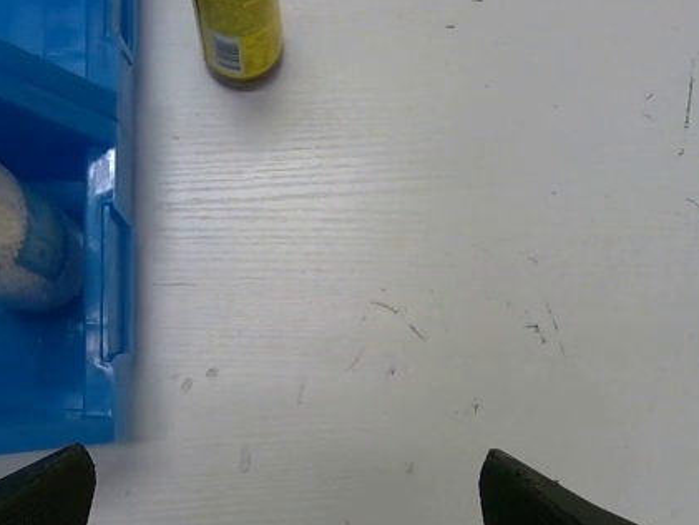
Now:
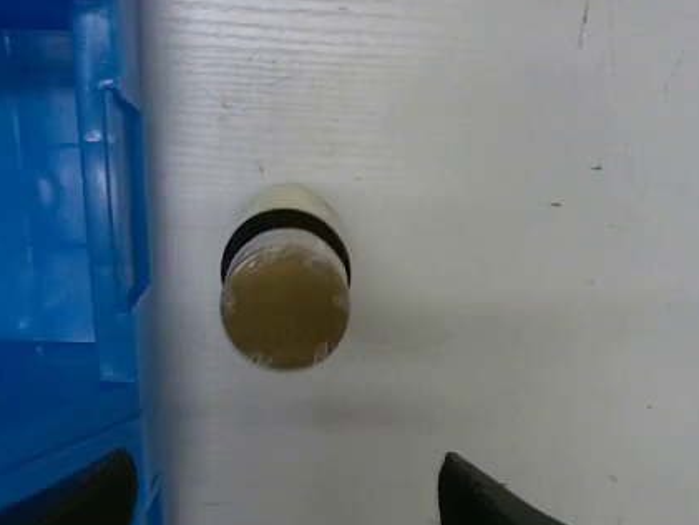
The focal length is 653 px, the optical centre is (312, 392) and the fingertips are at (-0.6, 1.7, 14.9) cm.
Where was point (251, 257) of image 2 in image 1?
out of view
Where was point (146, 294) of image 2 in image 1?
[129, 56]
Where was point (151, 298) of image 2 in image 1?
[134, 80]
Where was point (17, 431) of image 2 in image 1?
[18, 48]
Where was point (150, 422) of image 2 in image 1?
[126, 155]
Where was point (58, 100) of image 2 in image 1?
out of view
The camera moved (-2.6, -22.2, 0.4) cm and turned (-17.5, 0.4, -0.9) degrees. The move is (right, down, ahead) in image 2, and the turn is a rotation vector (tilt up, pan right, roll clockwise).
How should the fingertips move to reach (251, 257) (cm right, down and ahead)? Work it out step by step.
Same point in image 1: out of view, so can't triangulate
Depth ≈ 13.5 cm
Right of the camera = (x − centre x) × depth / focal length = (251 − 312) × 13.5 / 653 = -1.3 cm
Down from the camera = (y − centre y) × depth / focal length = (257 − 392) × 13.5 / 653 = -2.8 cm
From the fingertips = (right, down, depth) − fingertips = (-1.3, -2.8, 13.5) − (-0.6, 1.7, 14.9) = (-0.7, -4.5, -1.4) cm
Between the fingers? no
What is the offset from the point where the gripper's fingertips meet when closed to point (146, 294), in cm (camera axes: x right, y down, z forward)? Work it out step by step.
Same point in image 1: (129, 56)
Lens distortion: small
Corrected for the turn = (129, 56) rotated by (17.5, -0.4, 0.9) degrees = (86, -260)
Disparity in y = -260 − 294 = -554 px
Pixels from centre = -260 − 392 = -652 px
Depth = (focal length × move down − pixels from centre × move ahead) / disparity = (653 × (-22.2) − (-652) × 0.4) / (-554) = (-14496.6 − (-260.8)) / (-554) = -14235.8 / (-554) = 25.7 cm
Right of the camera = (x − centre x) × depth / focal length = (146 − 312) × 25.7 / 653 = -6.5 cm
Down from the camera = (y − centre y) × depth / focal length = (294 − 392) × 25.7 / 653 = -3.9 cm
From the fingertips = (right, down, depth) − fingertips = (-6.5, -3.9, 25.7) − (-0.6, 1.7, 14.9) = (-5.9, -5.6, 10.8) cm
Between the fingers? no
